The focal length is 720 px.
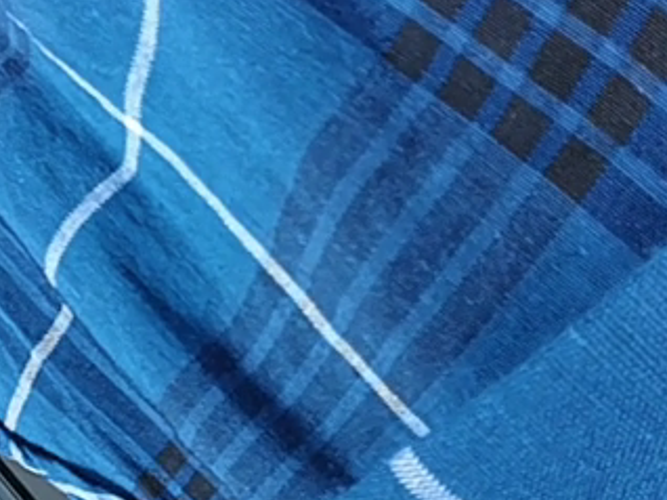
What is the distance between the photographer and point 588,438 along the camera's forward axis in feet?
0.292

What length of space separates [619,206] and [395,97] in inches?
1.33

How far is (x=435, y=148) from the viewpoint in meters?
0.098

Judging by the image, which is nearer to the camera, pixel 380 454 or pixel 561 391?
pixel 561 391

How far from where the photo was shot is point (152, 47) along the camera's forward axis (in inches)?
4.53

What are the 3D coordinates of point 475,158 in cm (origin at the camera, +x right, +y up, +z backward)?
(1.9, 1.2, -9.6)

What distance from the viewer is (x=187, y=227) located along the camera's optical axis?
126mm

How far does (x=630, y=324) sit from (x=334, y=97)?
0.167 ft

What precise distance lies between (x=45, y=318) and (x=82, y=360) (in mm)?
14

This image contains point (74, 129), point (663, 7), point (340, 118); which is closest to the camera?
point (663, 7)

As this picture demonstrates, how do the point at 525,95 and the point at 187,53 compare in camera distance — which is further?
the point at 187,53

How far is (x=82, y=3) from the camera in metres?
0.120

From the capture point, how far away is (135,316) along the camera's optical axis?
135 millimetres

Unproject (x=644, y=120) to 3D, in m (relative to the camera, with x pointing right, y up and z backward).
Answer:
(0.039, 0.016, -0.083)

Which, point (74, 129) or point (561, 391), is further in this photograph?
point (74, 129)

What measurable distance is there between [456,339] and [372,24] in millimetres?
46

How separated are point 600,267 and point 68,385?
4.66 inches

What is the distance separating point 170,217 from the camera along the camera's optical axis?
0.127 meters

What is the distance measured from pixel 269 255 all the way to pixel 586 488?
6.1 cm

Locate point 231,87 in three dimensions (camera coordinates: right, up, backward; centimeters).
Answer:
(-1.6, 2.5, -10.9)

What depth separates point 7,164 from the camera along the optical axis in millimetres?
143

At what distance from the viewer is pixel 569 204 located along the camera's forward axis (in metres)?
0.090

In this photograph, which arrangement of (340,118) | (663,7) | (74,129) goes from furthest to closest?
(74,129) → (340,118) → (663,7)
